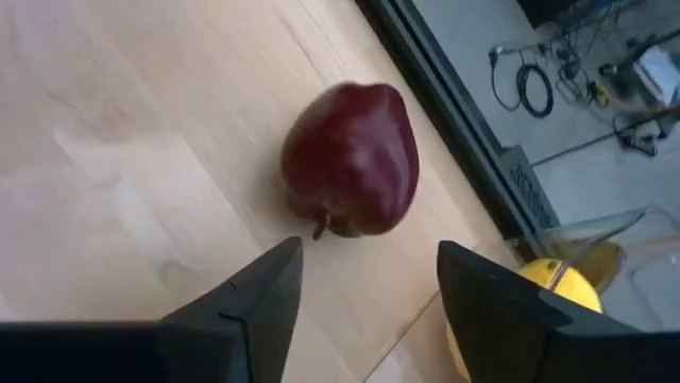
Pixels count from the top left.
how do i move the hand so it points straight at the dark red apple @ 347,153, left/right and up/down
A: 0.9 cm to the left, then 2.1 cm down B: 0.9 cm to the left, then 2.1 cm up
B: 0.9 cm to the left, then 2.1 cm up
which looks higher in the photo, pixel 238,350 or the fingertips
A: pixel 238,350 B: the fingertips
B: the fingertips
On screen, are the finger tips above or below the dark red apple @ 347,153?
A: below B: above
A: below
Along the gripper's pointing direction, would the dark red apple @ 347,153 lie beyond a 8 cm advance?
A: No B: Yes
A: No
